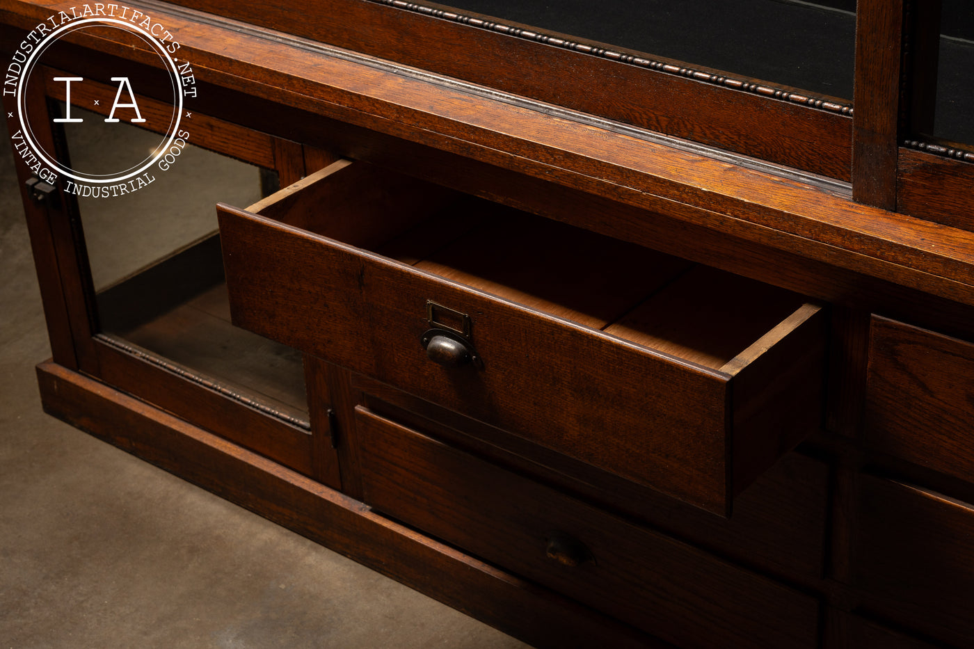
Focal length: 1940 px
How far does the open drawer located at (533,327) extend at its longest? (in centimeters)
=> 65.5cm
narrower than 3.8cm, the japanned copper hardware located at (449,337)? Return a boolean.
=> False
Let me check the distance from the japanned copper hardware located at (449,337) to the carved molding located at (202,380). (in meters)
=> 0.764m
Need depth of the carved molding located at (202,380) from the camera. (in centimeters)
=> 266.4cm
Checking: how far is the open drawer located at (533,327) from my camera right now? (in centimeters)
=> 191.7cm
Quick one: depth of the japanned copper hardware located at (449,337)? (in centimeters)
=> 198.9cm
